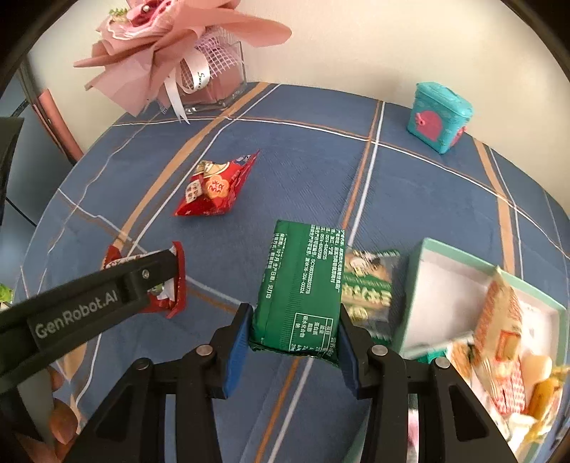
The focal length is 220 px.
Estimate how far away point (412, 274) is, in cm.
14.5
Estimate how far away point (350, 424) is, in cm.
11.7
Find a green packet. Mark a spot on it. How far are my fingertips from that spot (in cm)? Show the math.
Where the fingertips would meet: at (290, 310), depth ≈ 12.9 cm
Green packet: at (300, 285), depth ≈ 10.5 cm
Forward = object depth - fingertip depth = 10.5 - 12.9 = -2.4 cm
Right of the fingertips ≈ 0.5 cm
Down from the fingertips ≈ -2.0 cm
Total distance = sqrt(forward^2 + right^2 + down^2) = sqrt((-2.4)^2 + 0.5^2 + (-2.0)^2) = 3.2 cm
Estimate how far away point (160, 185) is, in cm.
22.3
